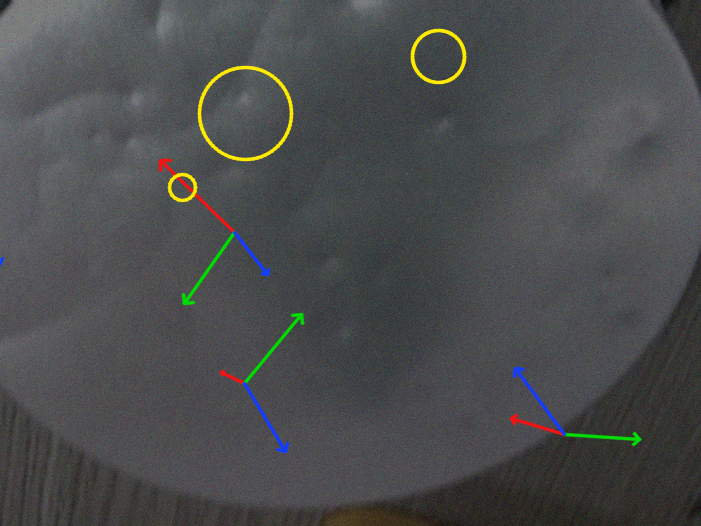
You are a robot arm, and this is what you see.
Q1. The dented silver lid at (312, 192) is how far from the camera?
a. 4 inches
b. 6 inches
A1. a

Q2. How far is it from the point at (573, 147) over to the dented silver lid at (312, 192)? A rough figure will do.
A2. 1 inch

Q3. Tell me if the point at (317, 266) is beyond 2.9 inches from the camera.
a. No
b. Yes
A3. b

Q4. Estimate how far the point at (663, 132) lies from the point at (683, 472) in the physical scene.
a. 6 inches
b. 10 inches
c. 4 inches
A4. a

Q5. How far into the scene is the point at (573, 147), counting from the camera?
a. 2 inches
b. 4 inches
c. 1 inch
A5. b

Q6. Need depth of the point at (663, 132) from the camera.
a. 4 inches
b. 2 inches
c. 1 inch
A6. a

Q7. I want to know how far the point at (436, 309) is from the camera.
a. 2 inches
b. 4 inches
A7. b

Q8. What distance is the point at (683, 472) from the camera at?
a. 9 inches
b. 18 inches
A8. a

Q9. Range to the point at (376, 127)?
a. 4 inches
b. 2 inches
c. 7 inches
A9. a

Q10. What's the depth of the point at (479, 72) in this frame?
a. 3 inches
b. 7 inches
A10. a

